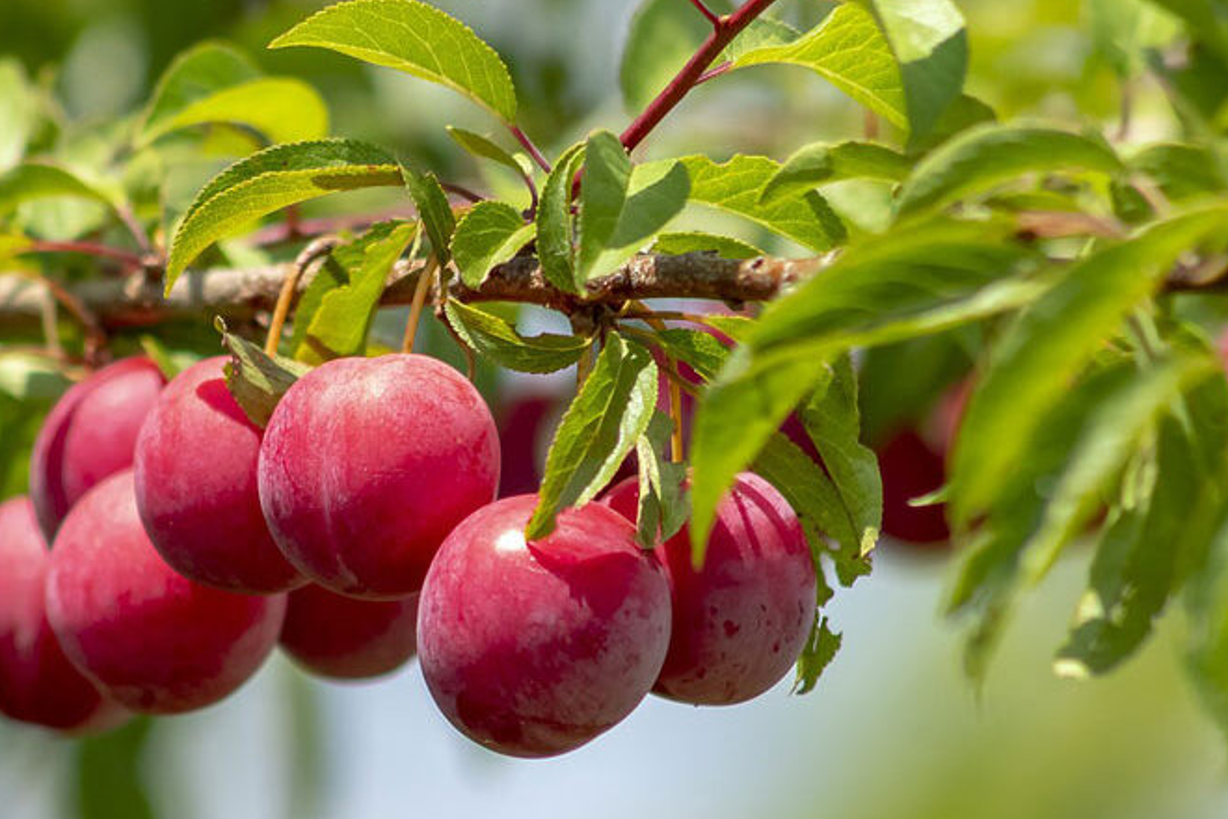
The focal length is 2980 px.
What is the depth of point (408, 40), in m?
0.516
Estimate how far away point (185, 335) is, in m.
0.628
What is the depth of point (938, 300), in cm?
43.9
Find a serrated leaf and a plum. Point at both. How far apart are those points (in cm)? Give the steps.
Serrated leaf: pixel (1057, 352), depth ~ 42.4 cm
Plum: pixel (542, 628), depth ~ 48.0 cm
Gap across the image ~ 8.3 cm
Depth gap = 48.0 - 42.4 = 5.6 cm
Total distance = sqrt(gap across the image**2 + depth gap**2) = sqrt(8.3**2 + 5.6**2) = 10.0 cm
